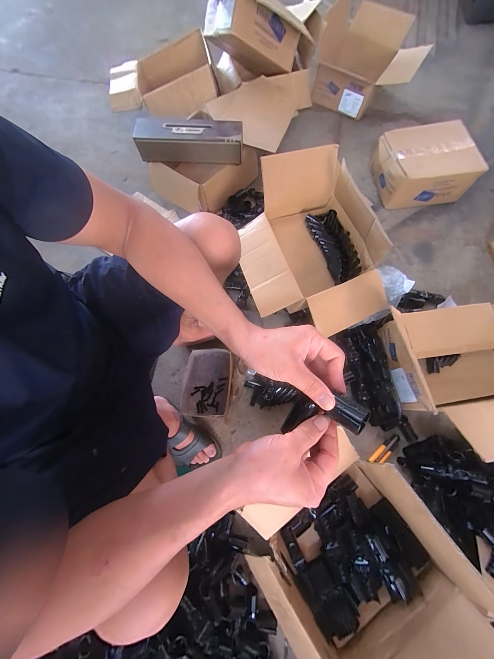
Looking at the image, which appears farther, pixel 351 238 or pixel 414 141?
pixel 414 141

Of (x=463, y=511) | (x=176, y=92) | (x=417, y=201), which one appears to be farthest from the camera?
(x=176, y=92)

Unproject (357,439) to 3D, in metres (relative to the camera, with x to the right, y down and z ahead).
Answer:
(0.361, 0.360, 0.734)

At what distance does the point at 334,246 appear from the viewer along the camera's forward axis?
743mm

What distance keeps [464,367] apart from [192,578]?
954 millimetres

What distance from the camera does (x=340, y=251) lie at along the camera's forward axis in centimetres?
73.7

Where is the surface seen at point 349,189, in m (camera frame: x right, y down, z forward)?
(0.307, -0.418, 0.672)

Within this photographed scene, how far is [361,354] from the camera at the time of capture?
28.51 inches

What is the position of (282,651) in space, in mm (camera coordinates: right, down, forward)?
(90, 813, 567)

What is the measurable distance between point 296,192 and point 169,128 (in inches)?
22.08

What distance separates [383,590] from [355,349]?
1.901ft

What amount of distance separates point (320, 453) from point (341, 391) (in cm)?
7.7

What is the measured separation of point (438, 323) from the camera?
694 millimetres

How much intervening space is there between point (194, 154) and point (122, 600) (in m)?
1.14

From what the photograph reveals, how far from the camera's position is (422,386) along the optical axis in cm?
60.6

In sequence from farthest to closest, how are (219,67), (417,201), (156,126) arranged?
1. (219,67)
2. (417,201)
3. (156,126)

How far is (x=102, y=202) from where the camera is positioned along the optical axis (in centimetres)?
27.4

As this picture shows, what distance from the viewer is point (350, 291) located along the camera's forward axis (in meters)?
0.68

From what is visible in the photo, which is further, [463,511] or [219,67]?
[219,67]

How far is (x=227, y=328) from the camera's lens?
0.964ft

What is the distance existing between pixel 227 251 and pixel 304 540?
738mm

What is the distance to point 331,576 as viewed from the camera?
0.54 meters

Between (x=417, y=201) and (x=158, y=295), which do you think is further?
(x=417, y=201)
